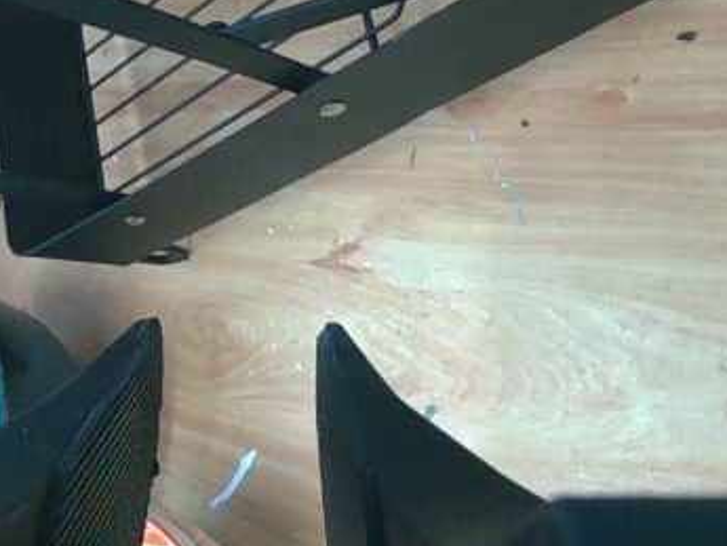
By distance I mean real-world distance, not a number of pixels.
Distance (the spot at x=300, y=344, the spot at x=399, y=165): 0.08 metres.
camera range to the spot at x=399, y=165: 0.32 metres.
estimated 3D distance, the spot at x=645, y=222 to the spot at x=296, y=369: 0.14 metres.
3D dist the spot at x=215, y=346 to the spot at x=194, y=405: 0.03 metres.
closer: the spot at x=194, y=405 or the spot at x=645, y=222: The spot at x=645, y=222.
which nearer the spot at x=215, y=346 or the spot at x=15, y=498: The spot at x=15, y=498.
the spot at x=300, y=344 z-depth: 0.34 metres.
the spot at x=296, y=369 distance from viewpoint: 0.35 metres.
